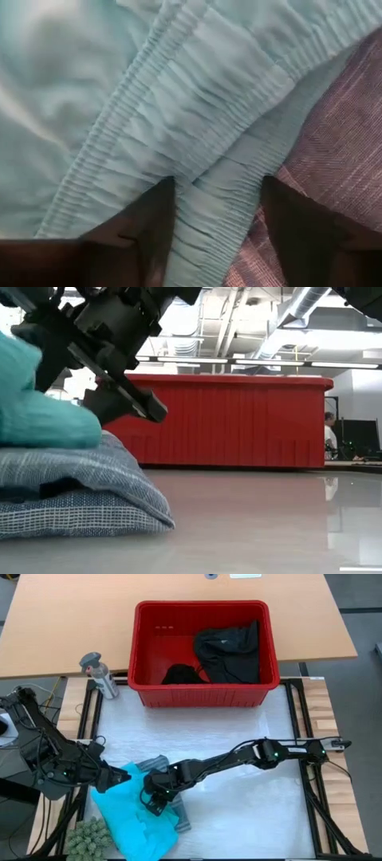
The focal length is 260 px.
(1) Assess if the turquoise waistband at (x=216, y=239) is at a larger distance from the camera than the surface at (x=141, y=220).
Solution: yep
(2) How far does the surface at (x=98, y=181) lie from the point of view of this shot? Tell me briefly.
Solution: Maybe 10.5 cm.
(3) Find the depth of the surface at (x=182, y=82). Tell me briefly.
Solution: I'd say 9.4 cm.
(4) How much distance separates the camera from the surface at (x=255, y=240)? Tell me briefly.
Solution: That's 10.7 cm.
